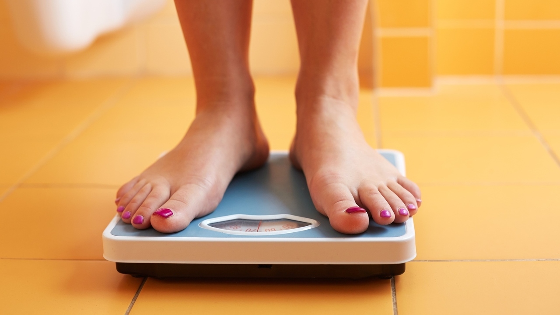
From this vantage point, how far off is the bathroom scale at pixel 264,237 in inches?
28.5 inches
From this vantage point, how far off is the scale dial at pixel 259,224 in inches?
30.3 inches
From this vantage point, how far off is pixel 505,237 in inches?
32.3 inches
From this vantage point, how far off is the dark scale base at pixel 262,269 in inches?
29.1 inches
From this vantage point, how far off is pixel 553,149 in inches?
41.8 inches
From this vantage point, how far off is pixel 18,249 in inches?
32.8 inches
